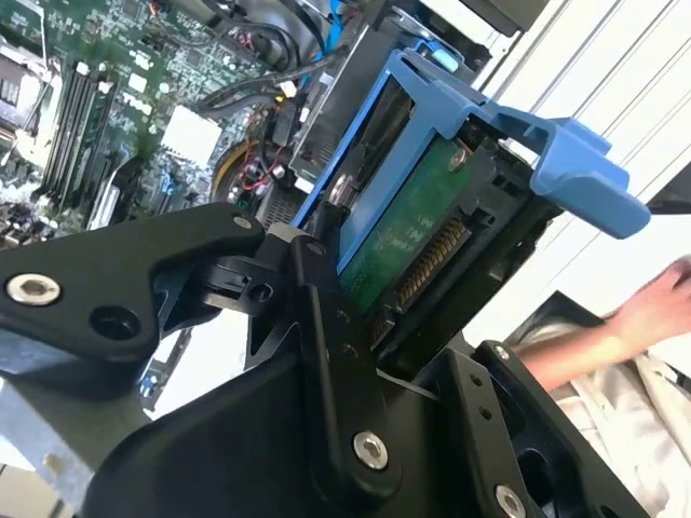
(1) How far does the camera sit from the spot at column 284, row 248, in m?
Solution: Looks like 0.117 m.
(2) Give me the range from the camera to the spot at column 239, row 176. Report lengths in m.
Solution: Roughly 0.372 m from the viewpoint.
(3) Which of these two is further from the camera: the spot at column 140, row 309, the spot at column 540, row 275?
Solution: The spot at column 540, row 275, by depth.
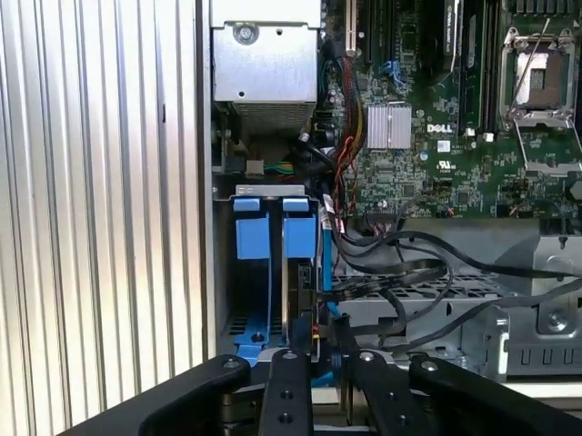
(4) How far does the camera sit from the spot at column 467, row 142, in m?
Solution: Looks like 0.375 m.
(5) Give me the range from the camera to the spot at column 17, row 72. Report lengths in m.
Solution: Roughly 0.355 m from the viewpoint.
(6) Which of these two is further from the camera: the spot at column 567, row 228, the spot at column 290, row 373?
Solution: The spot at column 567, row 228, by depth.
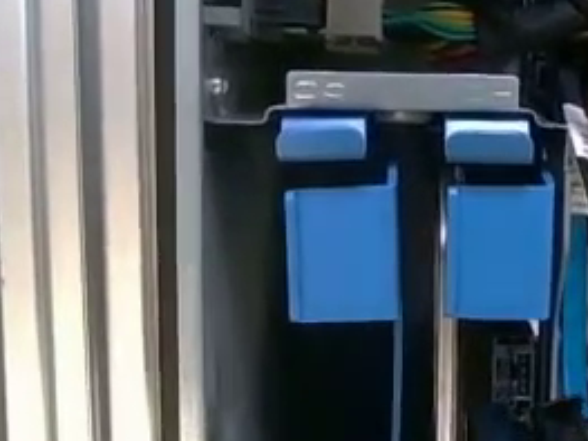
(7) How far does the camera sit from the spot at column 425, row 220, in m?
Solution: Looks like 0.180 m.
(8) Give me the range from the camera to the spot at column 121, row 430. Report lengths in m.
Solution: Roughly 0.341 m from the viewpoint.
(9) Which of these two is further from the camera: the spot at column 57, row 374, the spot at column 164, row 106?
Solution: The spot at column 57, row 374, by depth.
